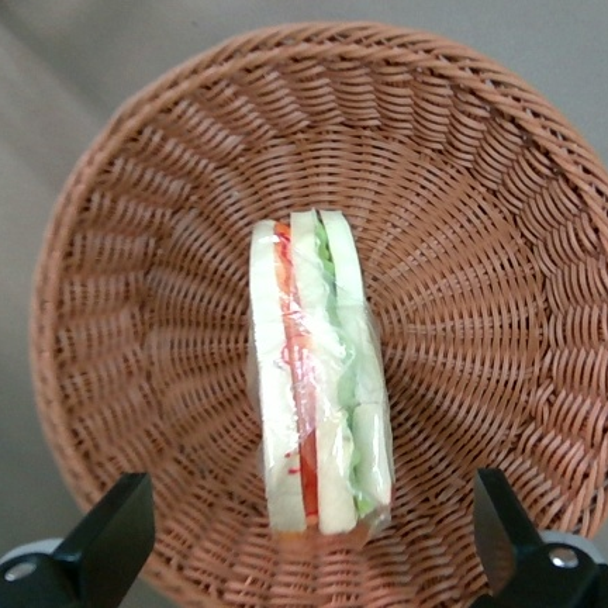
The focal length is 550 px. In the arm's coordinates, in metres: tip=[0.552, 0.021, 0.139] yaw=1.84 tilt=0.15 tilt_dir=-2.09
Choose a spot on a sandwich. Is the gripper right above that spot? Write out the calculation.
Sandwich: pixel (315, 383)
Going straight down, the gripper lands at: (326, 416)
Gap right in the image ≈ -0.006 m
Gap up in the image ≈ 0.010 m
Image right, in the arm's axes = (cos(yaw), sin(yaw)) = (cos(1.84), sin(1.84)) = (-0.266, 0.964)
Image up, in the arm's axes = (-sin(yaw), cos(yaw)) = (-0.964, -0.266)
Move = gap right · image right + gap up · image up = -0.006 · (-0.266, 0.964) + 0.010 · (-0.964, -0.266) = (-0.008, -0.008) m
New position = tip + move = (0.552, 0.021) + (-0.008, -0.008) = (0.544, 0.013) m
Distance to move = √((-0.008)² + (-0.008)²) = 0.011 m
Lined up (within 0.02 m)? 0.011 < 0.02, so yes
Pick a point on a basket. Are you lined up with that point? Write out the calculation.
Basket: pixel (515, 242)
Going straight down, the gripper lands at: (326, 416)
Gap right in the image ≈ 0.087 m
Gap up in the image ≈ 0.062 m
Image right, in the arm's axes = (cos(yaw), sin(yaw)) = (cos(1.84), sin(1.84)) = (-0.266, 0.964)
Image up, in the arm's axes = (-sin(yaw), cos(yaw)) = (-0.964, -0.266)
Move = gap right · image right + gap up · image up = 0.087 · (-0.266, 0.964) + 0.062 · (-0.964, -0.266) = (-0.083, 0.067) m
New position = tip + move = (0.552, 0.021) + (-0.083, 0.067) = (0.469, 0.088) m
Distance to move = √((-0.083)² + 0.067²) = 0.107 m
Lined up (within 0.02 m)? 0.107 ≥ 0.02, so no
